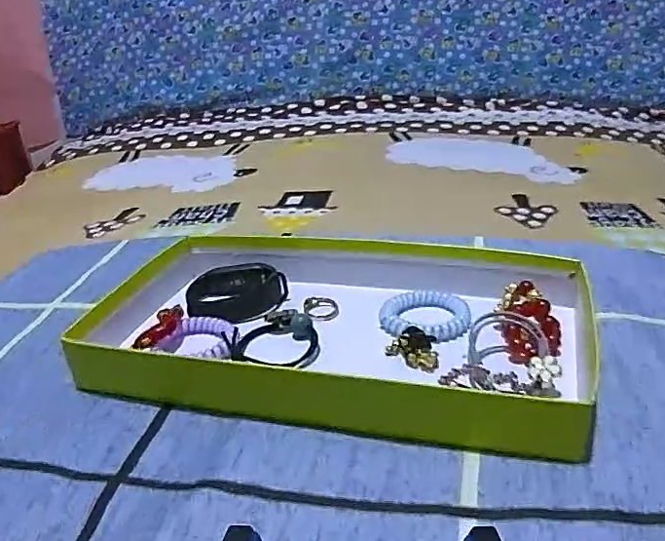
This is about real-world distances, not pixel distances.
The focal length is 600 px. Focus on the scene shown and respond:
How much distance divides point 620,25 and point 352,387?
1386mm

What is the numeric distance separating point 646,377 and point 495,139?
911 mm

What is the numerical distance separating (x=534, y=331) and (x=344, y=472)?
0.132 m

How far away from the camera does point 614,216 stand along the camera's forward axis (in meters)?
0.708

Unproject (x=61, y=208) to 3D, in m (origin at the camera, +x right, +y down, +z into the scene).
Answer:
(-0.439, -0.118, 0.913)

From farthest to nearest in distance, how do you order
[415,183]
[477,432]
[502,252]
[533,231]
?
[415,183] → [533,231] → [502,252] → [477,432]

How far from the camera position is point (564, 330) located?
0.334 meters

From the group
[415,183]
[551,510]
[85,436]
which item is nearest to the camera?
[551,510]

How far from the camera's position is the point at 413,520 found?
8.43 inches

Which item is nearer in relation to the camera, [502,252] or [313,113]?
[502,252]

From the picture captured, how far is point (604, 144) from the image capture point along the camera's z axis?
1.094 metres

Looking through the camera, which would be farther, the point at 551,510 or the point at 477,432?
the point at 477,432

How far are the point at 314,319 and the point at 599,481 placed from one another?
0.639 ft

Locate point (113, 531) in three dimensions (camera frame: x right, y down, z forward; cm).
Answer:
(-9.1, 10.3, 21.7)

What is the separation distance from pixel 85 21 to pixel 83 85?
0.176 metres

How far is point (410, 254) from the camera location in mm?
386

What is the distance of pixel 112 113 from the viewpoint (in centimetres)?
149.4

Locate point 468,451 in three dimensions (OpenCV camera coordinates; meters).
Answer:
(0.060, 0.078, 0.249)

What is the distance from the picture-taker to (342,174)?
0.919 meters

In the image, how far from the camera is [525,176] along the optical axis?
34.79 inches

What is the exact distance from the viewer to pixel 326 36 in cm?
137.3

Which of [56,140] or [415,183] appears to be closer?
[415,183]

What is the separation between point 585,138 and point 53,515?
1.174m
